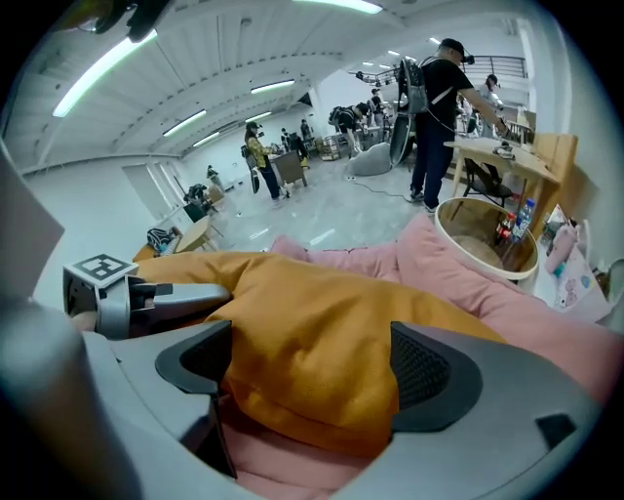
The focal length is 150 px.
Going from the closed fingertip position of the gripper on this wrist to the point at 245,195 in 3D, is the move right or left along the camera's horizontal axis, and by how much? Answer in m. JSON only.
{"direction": "left", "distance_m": 1.820}

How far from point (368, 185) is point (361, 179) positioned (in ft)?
1.052

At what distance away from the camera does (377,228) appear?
1.345 meters

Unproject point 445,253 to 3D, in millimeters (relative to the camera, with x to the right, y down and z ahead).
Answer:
(348, 5, 301)

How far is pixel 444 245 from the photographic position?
319mm

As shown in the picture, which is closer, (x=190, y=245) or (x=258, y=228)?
(x=190, y=245)

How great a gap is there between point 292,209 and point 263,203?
3.160 ft

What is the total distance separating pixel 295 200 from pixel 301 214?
545 millimetres

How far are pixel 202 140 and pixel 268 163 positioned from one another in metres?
4.245

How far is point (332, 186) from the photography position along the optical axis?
2424 mm

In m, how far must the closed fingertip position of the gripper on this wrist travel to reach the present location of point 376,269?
0.502

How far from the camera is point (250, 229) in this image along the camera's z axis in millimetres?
2182

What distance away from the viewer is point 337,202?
193.7 cm

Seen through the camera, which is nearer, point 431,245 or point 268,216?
point 431,245

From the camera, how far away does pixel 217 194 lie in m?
4.446

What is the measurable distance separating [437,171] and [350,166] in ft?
5.750

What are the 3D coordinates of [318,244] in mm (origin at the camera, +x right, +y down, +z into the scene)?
(84, -68, 1449)

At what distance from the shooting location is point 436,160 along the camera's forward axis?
954 mm

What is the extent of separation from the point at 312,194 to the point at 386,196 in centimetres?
119.0

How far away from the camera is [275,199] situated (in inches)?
108.94

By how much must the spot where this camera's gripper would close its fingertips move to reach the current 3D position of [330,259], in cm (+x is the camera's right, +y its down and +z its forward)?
(9.5, -1.9, 52.8)

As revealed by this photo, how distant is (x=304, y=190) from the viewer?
2.632 metres

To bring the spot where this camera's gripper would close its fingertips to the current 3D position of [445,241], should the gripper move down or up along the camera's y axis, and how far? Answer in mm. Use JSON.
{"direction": "up", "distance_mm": 81}

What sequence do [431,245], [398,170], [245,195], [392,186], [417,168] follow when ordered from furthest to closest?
[245,195] → [398,170] → [392,186] → [417,168] → [431,245]

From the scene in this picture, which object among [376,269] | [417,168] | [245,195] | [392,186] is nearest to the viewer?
[376,269]

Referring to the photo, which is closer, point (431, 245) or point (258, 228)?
point (431, 245)

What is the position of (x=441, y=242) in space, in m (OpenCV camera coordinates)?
(0.364, -0.025, 0.329)
